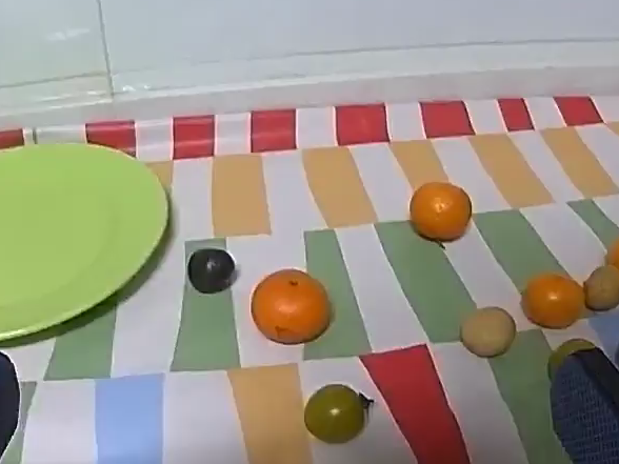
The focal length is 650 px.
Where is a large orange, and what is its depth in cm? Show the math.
Pixel: (288, 301)
Edges: (251, 306), (330, 306)
Apparent span = 330 - 251 = 79 px
Actual span ≈ 4.1 cm
Depth = focal length × actual span / apparent span = 650 × 4.1 / 79 = 33.7 cm
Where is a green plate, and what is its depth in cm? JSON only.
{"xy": [19, 240], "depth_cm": 42.0}
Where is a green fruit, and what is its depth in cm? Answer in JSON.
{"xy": [335, 416], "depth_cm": 27.7}
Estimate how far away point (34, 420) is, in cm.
29.5
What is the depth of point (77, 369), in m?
0.325
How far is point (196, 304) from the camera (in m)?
0.370
